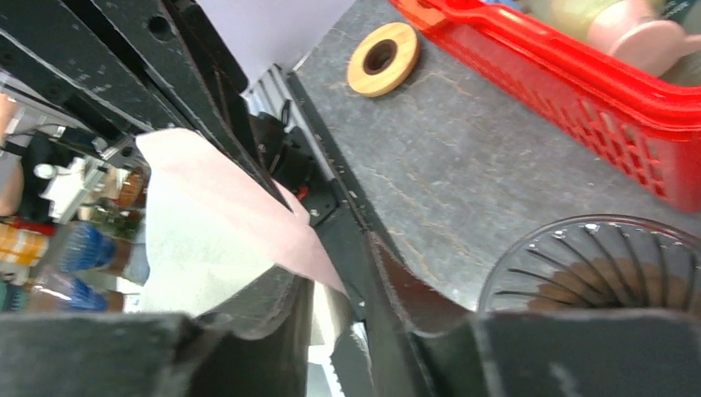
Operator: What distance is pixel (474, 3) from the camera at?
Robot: approx. 0.224 m
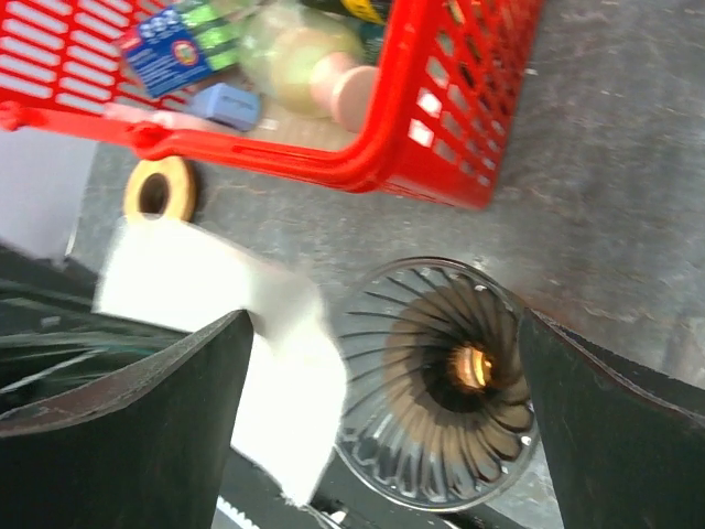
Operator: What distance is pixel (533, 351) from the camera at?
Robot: approx. 0.133 m
